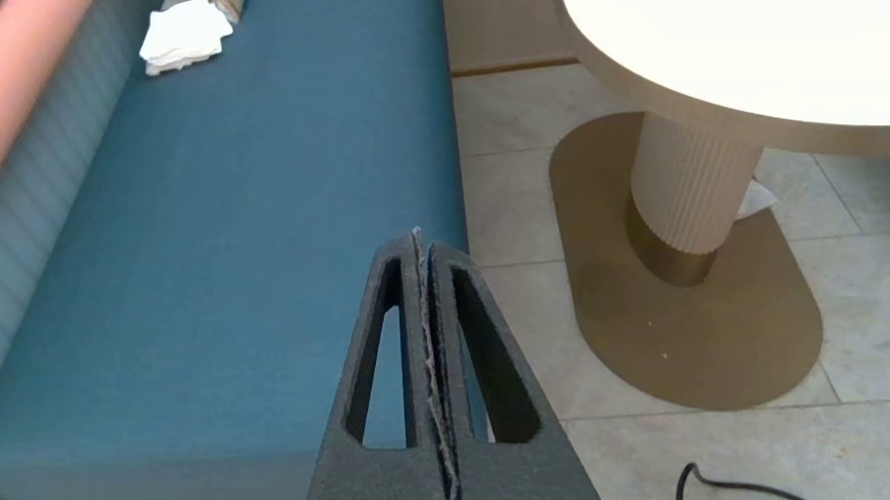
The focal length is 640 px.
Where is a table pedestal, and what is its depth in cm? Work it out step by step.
Location: (691, 295)
Endpoints: (573, 298), (777, 226)
Size in pixels = sqrt((777 - 573)**2 + (298 - 226)**2) = 216 px
Real size ~ 41.2 cm
Distance from the camera = focal length * real size / size in pixels = 640 * 41.2 / 216 = 122.1 cm
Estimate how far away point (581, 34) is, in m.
0.409
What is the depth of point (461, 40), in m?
1.574
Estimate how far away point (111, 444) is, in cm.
61.8
